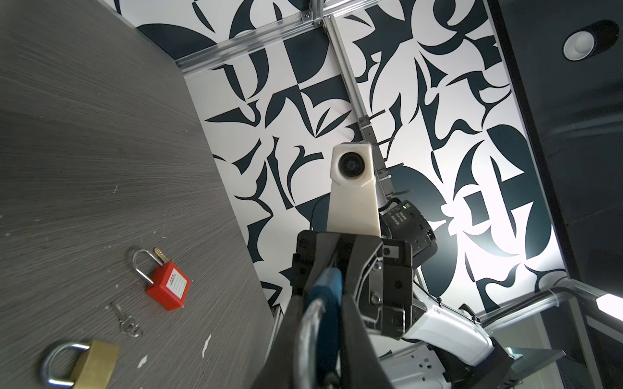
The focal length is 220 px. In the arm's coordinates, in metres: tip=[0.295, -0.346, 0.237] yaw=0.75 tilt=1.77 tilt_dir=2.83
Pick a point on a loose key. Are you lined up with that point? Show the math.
Loose key: at (127, 322)
Where the gripper would land if it went straight down: below the picture
Offset right in the picture ≈ -0.009 m
Offset up in the picture ≈ 0.148 m
Picture right, in the arm's axes = (cos(yaw), sin(yaw)) = (cos(0.75), sin(0.75)) = (0.732, 0.682)
Picture up, in the arm's axes = (-sin(yaw), cos(yaw)) = (-0.682, 0.732)
Move = offset right × picture right + offset up × picture up = -0.009 × (0.732, 0.682) + 0.148 × (-0.682, 0.732) = (-0.108, 0.102) m
Goal = tip + move = (0.295, -0.346) + (-0.108, 0.102) = (0.187, -0.244) m
Distance to move = √((-0.108)² + 0.102²) = 0.149 m
Lined up (within 0.02 m)? 0.149 ≥ 0.02, so no
